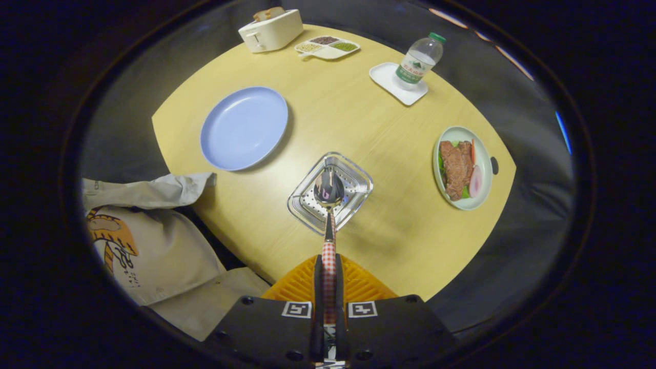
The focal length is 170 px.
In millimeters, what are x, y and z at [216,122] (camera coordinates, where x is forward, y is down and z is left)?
(293, -186, 271)

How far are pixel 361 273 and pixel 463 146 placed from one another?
14.66 inches

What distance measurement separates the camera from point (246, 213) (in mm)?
314

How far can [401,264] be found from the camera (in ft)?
1.014

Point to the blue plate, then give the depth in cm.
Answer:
[243, 127], 30.3 cm

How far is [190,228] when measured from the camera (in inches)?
9.29

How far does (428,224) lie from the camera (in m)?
0.309

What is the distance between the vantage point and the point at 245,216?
1.030 feet

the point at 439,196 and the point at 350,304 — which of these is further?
the point at 439,196

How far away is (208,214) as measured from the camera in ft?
1.036

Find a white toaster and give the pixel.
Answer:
(270, 29)

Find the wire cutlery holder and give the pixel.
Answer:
(350,194)

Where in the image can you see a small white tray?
(397, 82)

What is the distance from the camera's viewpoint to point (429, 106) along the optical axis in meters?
0.303

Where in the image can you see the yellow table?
(359,128)

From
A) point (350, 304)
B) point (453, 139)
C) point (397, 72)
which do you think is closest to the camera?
point (350, 304)

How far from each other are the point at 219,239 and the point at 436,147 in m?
0.530

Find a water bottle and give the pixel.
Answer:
(420,60)

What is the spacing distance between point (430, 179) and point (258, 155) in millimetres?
355

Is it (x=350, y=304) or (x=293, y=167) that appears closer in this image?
(x=350, y=304)

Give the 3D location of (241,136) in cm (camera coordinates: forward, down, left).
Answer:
(30.4, -13.5, 19.1)

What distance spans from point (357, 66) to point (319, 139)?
0.258 meters

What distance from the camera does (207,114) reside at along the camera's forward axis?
0.309m
